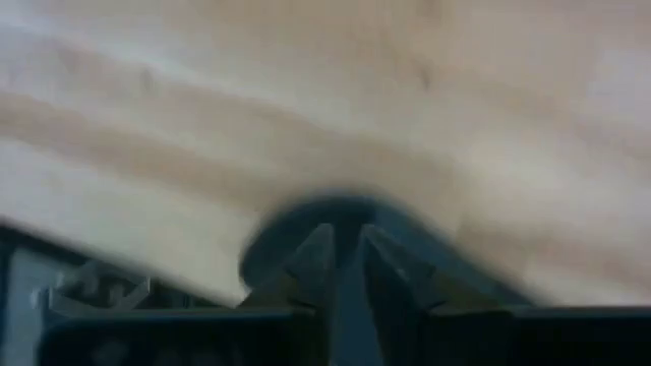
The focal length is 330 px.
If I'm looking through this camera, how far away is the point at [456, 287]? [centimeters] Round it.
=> 7
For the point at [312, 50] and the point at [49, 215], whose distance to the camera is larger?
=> point at [49, 215]
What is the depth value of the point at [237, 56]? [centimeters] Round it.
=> 21
